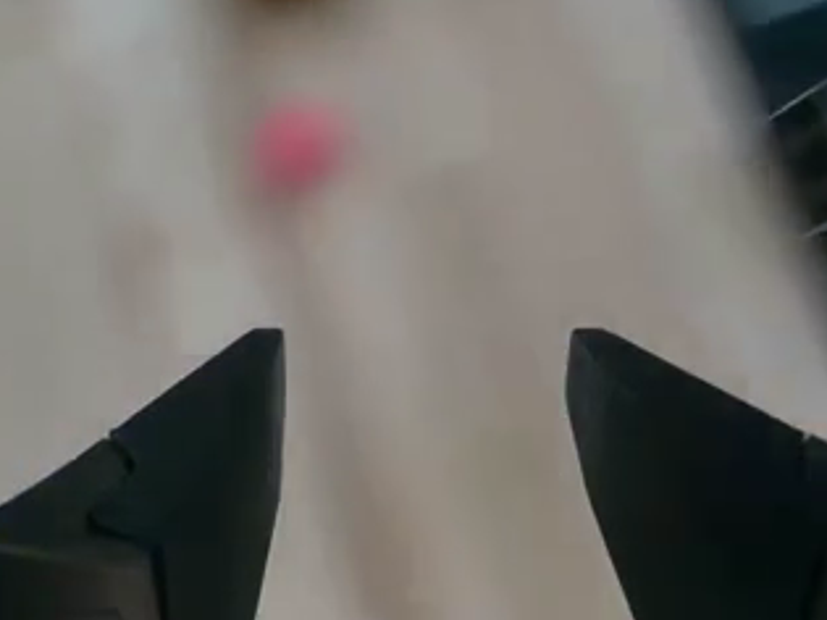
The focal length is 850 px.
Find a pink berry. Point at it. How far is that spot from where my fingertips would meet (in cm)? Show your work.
Where the fingertips would meet: at (434, 374), depth ≈ 11.0 cm
Pink berry: at (300, 135), depth ≈ 30.7 cm
Ahead = object depth − fingertip depth = 30.7 − 11.0 = 19.7 cm
Right of the fingertips ≈ -3.0 cm
Down from the fingertips ≈ -5.2 cm
Distance = √(ahead² + right² + down²) = √(19.7² + (-3.0)² + (-5.2)²) = 20.6 cm
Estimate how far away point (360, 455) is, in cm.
27.8
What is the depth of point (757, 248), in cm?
29.6
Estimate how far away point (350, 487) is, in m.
0.276
